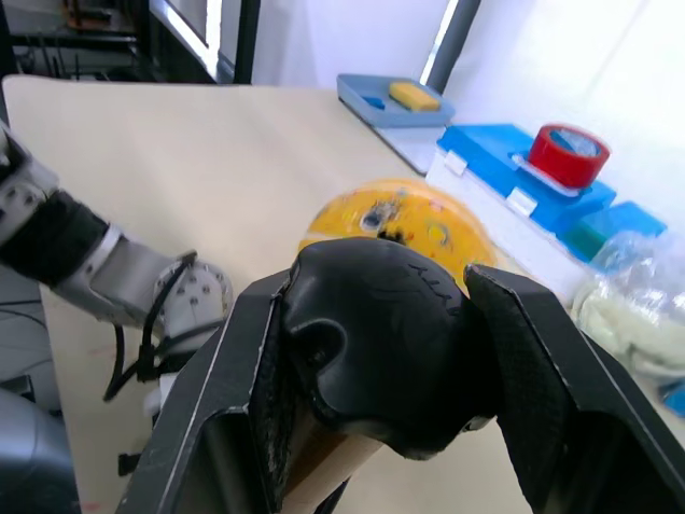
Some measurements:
the black T-handle at (380, 344) distance to camera ... 3 inches
nearer the camera, the point at (91, 235) or the point at (582, 230) ... The point at (91, 235)
more distant of the point at (164, 324) / the point at (583, 180) ... The point at (583, 180)
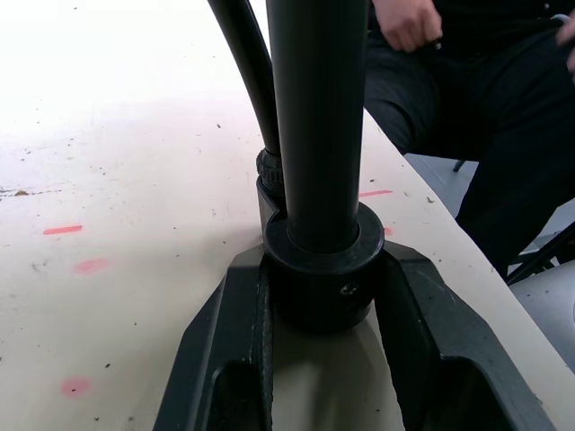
the point at (46, 99) distance to camera ... 7 inches
nearer the camera, the point at (133, 96) or the point at (118, 359) ... The point at (118, 359)
more distant of the point at (7, 396) / the point at (34, 274) ... The point at (34, 274)
